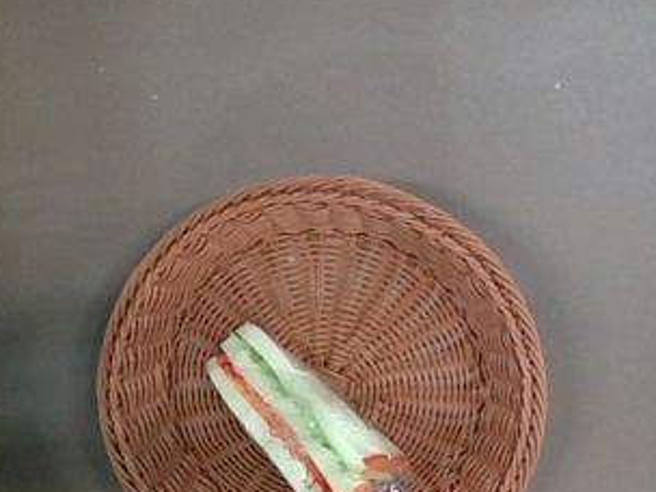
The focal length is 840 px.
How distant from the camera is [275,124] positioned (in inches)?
22.64

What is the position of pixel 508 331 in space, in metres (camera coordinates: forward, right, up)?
(0.527, 0.115, -0.055)

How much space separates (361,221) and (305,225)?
0.04 m

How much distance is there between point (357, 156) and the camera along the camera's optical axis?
0.57 m

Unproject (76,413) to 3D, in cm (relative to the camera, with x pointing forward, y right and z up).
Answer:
(60.9, -18.3, -12.2)

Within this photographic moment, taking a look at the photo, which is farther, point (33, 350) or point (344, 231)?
point (33, 350)

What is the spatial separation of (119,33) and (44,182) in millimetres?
113

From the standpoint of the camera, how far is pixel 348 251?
1.857ft

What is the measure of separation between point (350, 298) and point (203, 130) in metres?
0.15

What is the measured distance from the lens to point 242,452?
1.933ft

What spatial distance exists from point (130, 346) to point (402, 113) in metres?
0.24

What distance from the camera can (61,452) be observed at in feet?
2.01

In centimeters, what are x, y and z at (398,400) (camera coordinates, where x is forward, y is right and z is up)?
(57.6, 4.9, -10.8)

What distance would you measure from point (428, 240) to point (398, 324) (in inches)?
2.88

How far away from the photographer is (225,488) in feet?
1.94

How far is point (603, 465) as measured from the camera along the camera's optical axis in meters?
0.59

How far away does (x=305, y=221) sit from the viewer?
21.82 inches

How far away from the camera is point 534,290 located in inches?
22.64

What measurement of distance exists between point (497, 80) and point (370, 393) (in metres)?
0.23

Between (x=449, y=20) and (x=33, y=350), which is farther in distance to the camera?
(x=33, y=350)

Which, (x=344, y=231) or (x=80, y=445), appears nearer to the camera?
(x=344, y=231)
